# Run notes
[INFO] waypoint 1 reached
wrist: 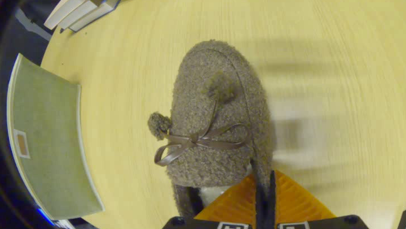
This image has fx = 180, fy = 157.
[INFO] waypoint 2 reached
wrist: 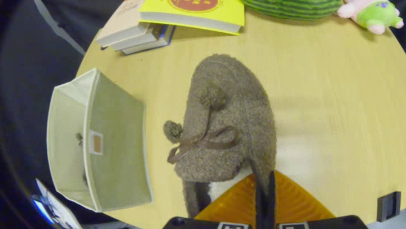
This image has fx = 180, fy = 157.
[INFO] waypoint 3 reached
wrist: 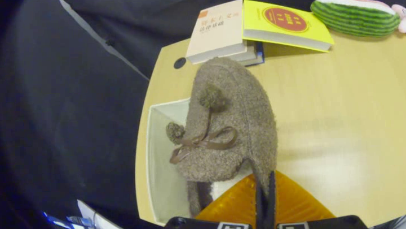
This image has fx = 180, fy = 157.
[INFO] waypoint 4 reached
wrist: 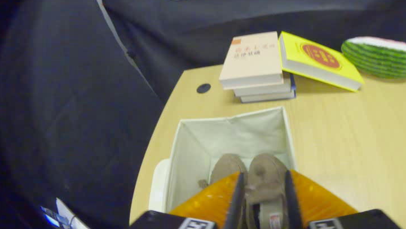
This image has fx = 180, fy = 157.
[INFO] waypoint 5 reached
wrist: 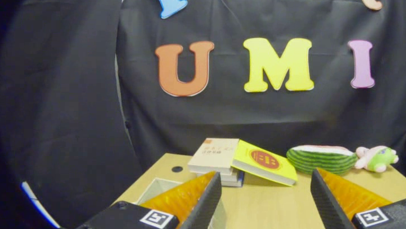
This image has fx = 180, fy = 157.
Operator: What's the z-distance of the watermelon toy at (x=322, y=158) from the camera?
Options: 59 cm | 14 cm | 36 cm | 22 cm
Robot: 59 cm
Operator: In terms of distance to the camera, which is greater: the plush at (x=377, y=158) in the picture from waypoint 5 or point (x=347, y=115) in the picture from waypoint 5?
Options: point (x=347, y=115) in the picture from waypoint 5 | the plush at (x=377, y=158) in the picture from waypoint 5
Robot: point (x=347, y=115) in the picture from waypoint 5
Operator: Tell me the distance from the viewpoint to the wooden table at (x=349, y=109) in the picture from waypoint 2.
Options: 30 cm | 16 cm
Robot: 30 cm
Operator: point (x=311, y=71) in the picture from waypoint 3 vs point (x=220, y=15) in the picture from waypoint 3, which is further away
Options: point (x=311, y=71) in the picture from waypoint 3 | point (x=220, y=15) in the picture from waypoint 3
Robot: point (x=220, y=15) in the picture from waypoint 3
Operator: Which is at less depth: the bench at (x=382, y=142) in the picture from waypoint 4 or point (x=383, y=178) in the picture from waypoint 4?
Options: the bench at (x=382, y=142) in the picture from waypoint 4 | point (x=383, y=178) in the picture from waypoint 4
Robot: point (x=383, y=178) in the picture from waypoint 4
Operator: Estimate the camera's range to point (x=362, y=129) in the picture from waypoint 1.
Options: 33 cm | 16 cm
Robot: 16 cm
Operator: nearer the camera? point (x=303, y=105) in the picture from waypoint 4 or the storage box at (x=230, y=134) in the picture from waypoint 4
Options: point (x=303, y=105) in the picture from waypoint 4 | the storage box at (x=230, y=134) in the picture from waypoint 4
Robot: the storage box at (x=230, y=134) in the picture from waypoint 4
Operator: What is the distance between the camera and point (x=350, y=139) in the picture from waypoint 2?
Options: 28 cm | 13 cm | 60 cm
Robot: 28 cm
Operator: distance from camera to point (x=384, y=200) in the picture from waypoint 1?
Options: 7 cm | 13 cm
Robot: 13 cm
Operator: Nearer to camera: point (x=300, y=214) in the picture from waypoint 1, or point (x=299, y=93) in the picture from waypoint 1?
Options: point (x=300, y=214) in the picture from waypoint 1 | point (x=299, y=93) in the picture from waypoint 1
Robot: point (x=300, y=214) in the picture from waypoint 1
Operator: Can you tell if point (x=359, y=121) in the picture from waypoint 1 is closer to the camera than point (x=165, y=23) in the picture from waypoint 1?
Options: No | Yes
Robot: Yes
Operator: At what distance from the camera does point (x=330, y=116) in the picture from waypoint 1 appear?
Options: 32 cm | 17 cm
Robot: 17 cm
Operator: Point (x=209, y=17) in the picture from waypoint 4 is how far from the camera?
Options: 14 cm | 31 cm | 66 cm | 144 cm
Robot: 66 cm
